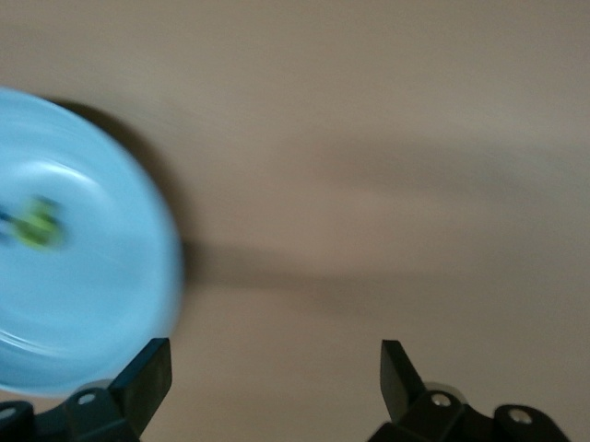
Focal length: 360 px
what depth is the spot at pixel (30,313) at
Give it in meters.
About 0.246 m
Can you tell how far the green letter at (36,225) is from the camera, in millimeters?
About 231 mm
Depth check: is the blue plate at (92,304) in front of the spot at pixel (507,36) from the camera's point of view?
No
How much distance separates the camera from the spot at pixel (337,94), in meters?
About 0.215 m
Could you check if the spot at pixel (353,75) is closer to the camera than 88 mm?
No
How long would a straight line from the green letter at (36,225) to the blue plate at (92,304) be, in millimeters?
About 63 mm
